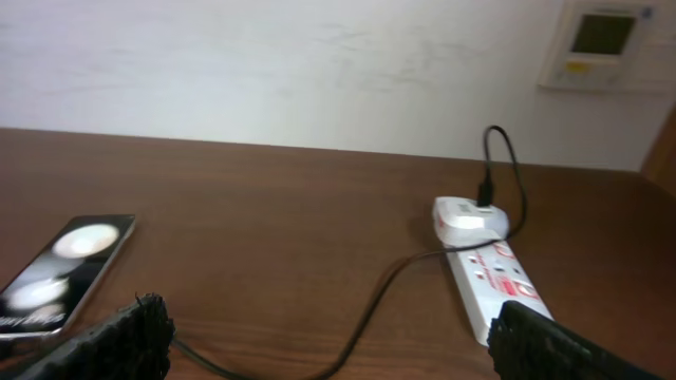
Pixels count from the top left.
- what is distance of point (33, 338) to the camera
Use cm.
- approx. 25.6 centimeters
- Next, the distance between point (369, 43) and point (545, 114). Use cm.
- approx. 32.6 centimeters
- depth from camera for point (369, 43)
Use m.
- approx. 0.536 meters
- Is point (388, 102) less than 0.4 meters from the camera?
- no
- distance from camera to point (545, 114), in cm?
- approx. 58.2 centimeters
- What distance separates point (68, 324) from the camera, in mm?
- approx. 269 millimeters
